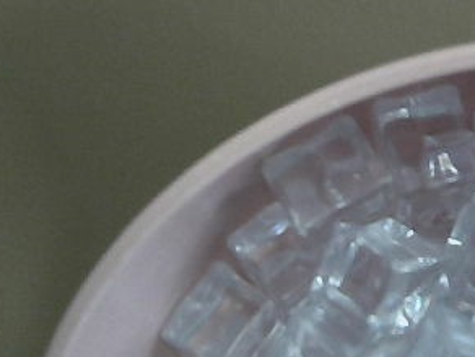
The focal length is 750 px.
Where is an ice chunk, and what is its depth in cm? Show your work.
Position in the image: (331, 176)
Edges: (287, 207), (376, 157)
Apparent size = sqrt((376 - 287)^2 + (207 - 157)^2) = 102 px
True size: about 2.4 cm
Distance = focal length * true size / apparent size = 750 * 2.4 / 102 = 17.6 cm
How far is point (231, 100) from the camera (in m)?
0.221
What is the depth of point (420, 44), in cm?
21.2
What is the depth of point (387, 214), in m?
0.176
